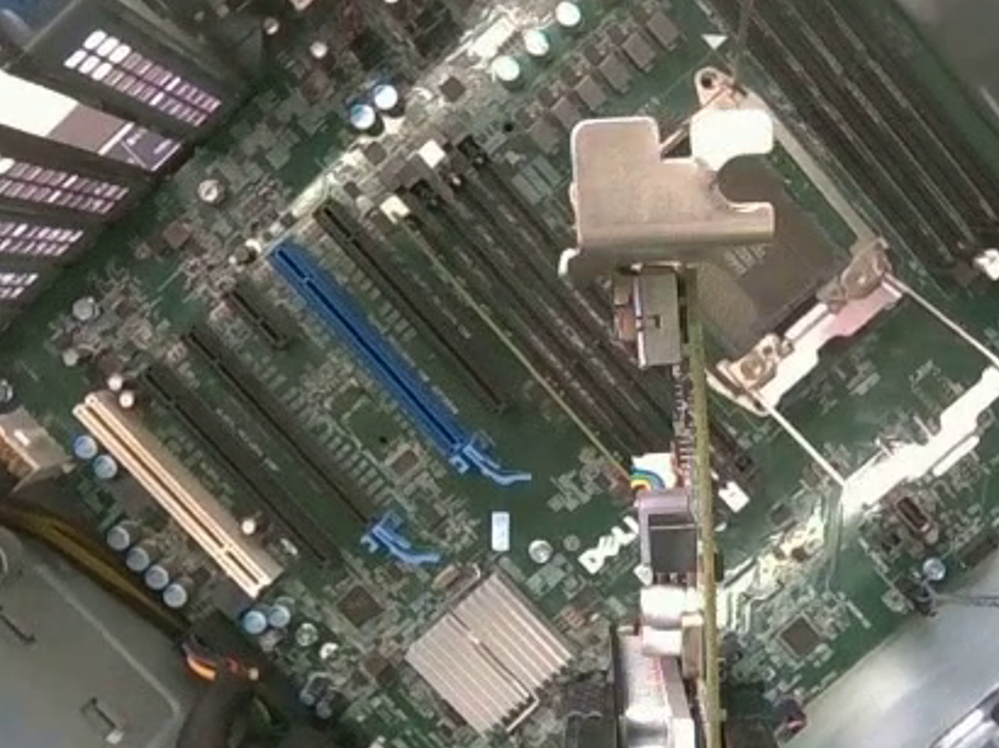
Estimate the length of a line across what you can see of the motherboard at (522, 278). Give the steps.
Physical size ~ 29.4 cm
Endpoints: (281, 14), (864, 653)
Size in the image = sqrt((864 - 281)**2 + (653 - 14)**2) = 865 px
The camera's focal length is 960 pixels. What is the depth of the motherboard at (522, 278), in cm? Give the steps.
Depth = focal length * physical size / size in the image = 960 * 29.4 / 865 = 32.6 cm
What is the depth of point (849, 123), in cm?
32.0
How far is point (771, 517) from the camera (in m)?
0.339
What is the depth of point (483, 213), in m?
0.316
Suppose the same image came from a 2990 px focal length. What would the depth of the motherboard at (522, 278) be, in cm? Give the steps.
Depth = focal length * physical size / size in the image = 2990 * 29.4 / 865 = 101.6 cm
